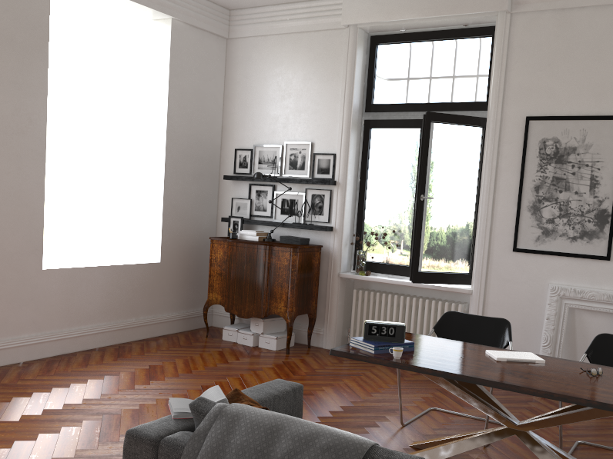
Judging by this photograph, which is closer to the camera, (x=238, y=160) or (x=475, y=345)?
(x=475, y=345)

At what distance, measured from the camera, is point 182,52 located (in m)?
7.99

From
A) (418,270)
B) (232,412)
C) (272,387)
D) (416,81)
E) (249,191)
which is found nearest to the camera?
(232,412)

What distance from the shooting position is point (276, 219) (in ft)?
27.1

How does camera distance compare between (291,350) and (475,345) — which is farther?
(291,350)

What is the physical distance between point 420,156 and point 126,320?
144 inches

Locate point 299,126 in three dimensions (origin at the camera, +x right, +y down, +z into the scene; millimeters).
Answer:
(-79, -1210, 8121)

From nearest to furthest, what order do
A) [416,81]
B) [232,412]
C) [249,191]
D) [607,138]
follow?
[232,412]
[607,138]
[416,81]
[249,191]

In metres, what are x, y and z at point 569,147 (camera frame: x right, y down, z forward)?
(2.48, -0.77, 6.57)

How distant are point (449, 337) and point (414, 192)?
2.45m

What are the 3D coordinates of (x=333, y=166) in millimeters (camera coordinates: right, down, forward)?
(301, -717, 7853)

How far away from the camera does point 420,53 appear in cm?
765

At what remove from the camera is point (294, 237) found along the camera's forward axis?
7.84 metres

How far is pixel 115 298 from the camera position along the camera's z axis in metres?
7.36

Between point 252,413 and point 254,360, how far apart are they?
4.31 metres

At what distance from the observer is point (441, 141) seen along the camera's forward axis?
279 inches

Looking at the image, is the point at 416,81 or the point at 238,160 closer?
the point at 416,81

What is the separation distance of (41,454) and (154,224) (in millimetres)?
4040

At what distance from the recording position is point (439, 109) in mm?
7514

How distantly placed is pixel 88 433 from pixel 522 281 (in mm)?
4335

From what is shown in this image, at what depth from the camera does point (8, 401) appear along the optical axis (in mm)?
5170

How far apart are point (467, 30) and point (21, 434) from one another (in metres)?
5.77

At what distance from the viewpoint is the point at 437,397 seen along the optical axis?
6.16 m
